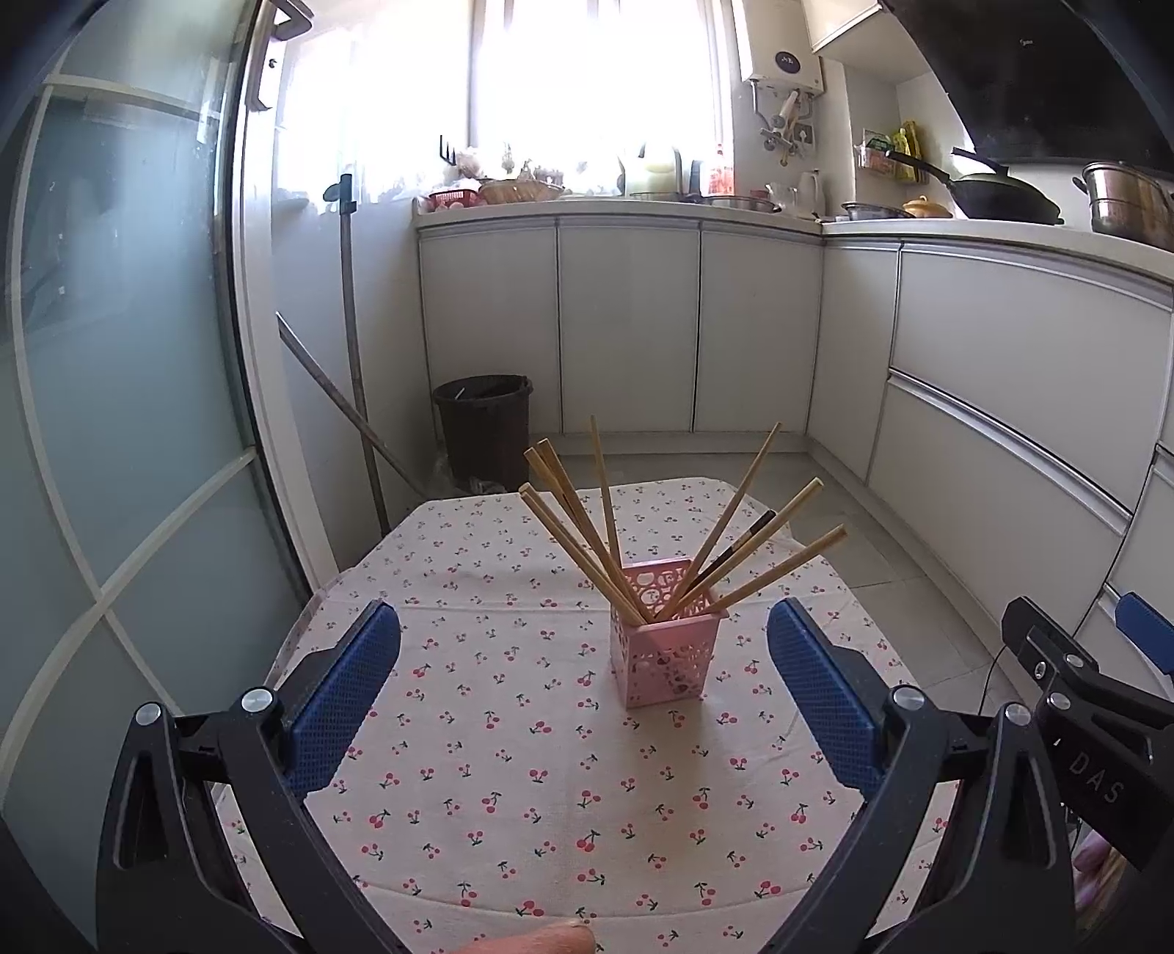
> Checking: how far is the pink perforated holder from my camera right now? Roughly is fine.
31 centimetres
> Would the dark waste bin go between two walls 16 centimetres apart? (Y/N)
N
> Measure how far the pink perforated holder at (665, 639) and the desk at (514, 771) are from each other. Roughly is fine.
15 centimetres
